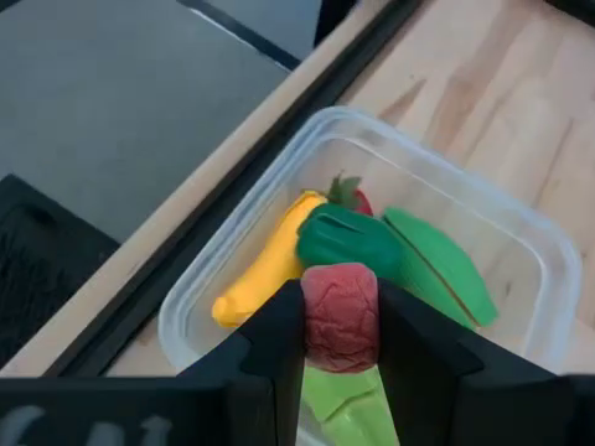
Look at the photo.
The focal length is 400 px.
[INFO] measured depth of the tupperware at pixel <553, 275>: 0.215 metres
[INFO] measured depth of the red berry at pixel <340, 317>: 0.093 metres
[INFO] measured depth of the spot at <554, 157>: 0.337 metres
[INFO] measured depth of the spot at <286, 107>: 0.302 metres
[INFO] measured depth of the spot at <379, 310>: 0.094 metres
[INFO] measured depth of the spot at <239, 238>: 0.206 metres
